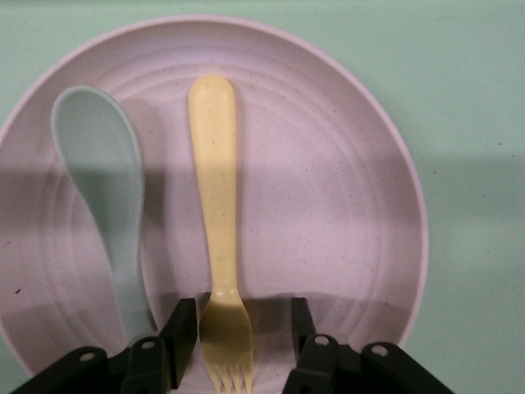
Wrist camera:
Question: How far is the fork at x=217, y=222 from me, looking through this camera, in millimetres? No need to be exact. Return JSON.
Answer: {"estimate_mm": 149}

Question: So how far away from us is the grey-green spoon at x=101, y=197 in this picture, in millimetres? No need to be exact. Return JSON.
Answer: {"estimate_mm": 144}

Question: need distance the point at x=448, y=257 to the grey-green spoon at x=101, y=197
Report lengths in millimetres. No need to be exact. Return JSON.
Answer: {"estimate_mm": 170}

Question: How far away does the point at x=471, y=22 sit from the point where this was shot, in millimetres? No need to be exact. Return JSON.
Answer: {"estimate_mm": 147}

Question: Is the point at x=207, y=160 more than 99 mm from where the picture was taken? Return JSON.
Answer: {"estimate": true}

